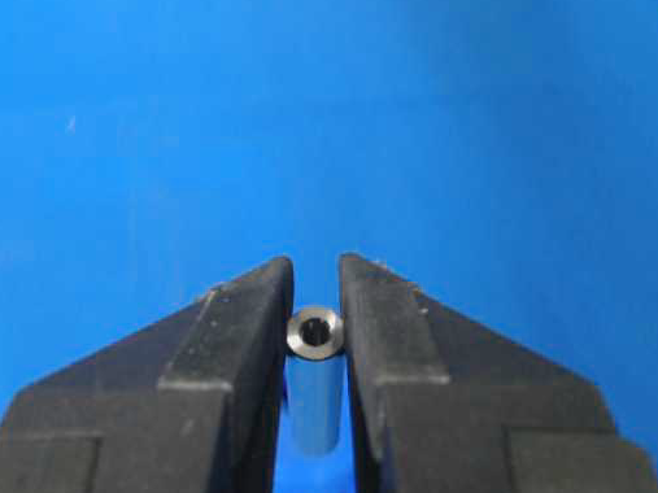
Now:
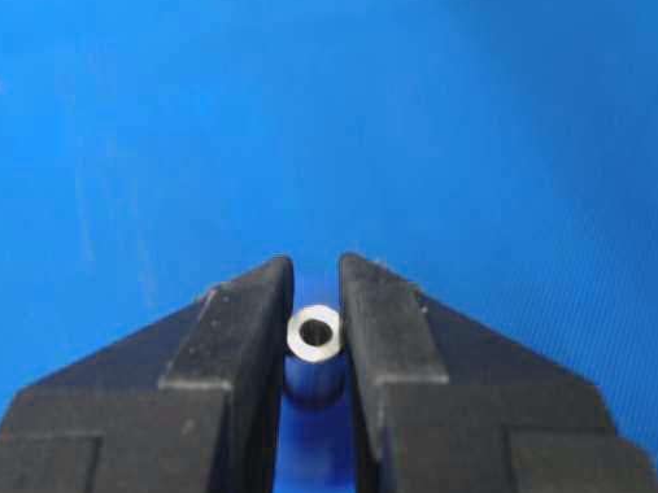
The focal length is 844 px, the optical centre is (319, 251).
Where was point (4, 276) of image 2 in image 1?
[73, 293]
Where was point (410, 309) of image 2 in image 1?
on the gripper
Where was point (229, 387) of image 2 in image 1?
on the gripper
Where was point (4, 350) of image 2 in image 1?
[69, 350]
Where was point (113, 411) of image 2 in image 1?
on the gripper
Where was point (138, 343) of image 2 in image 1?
on the gripper
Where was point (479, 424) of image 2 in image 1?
on the gripper
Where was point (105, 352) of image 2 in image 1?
on the gripper
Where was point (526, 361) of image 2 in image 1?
on the gripper
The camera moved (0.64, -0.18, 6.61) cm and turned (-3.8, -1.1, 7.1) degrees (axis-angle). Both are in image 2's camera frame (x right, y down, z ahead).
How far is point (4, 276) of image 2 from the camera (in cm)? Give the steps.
Match in image 1: (73, 293)
Lens distortion: small
With the camera's turn undone = (73, 293) rotated by (3.8, 1.1, -7.1) degrees = (95, 266)
Parallax in x = 95 - 4 = 91 px
Pixels from centre = 95 - 319 = -224 px
Depth = (focal length × move right - pixels from centre × move ahead) / parallax = (844 × 0.64 - (-224) × 6.61) / 91 = (540.16 - (-1480.64)) / 91 = 2020.8 / 91 = 22.2 cm
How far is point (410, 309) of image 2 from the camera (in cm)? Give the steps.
Match in image 1: it moves with the camera, so can't triangulate
Estimated depth ≈ 12.1 cm
